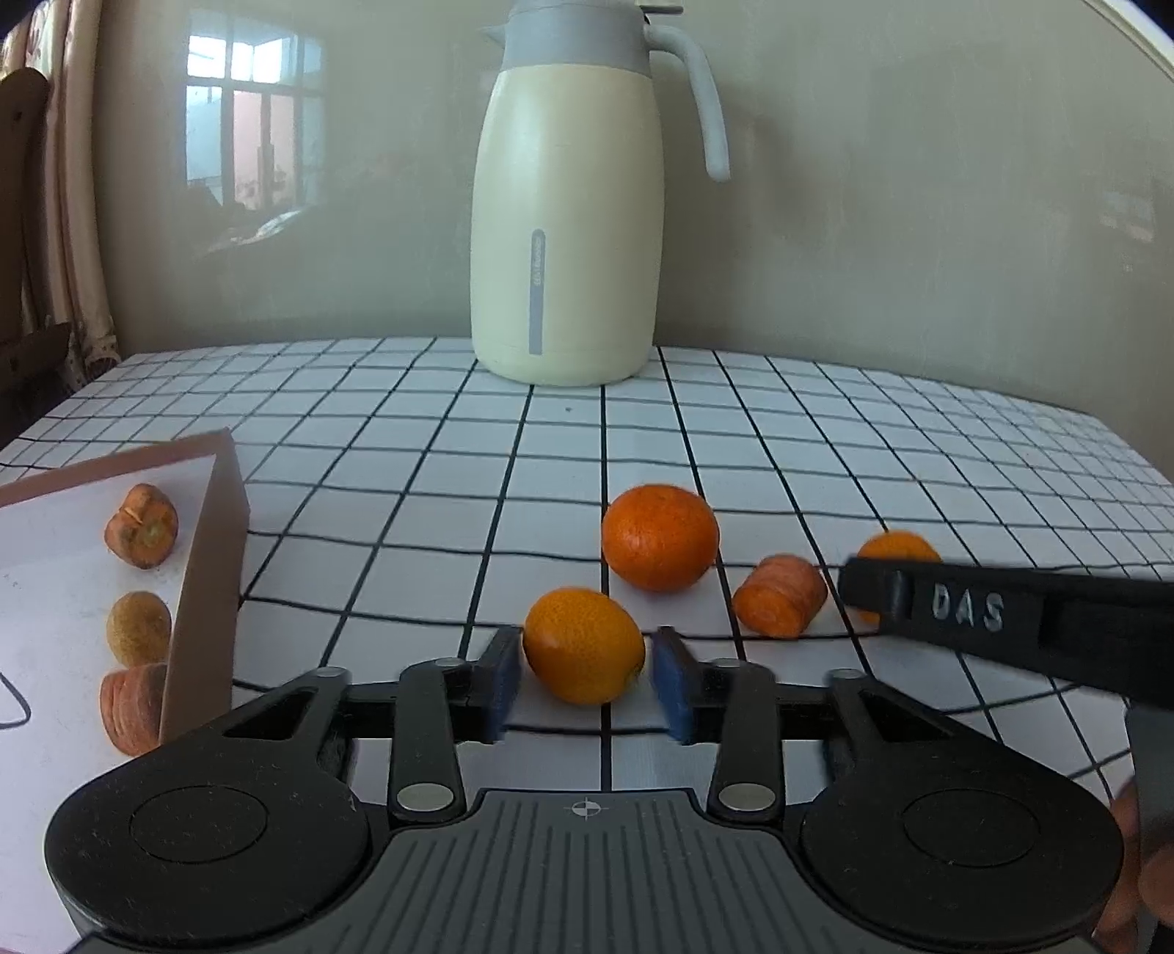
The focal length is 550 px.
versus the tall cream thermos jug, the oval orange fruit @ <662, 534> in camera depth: closer
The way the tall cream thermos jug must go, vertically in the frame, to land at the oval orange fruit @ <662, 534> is down.
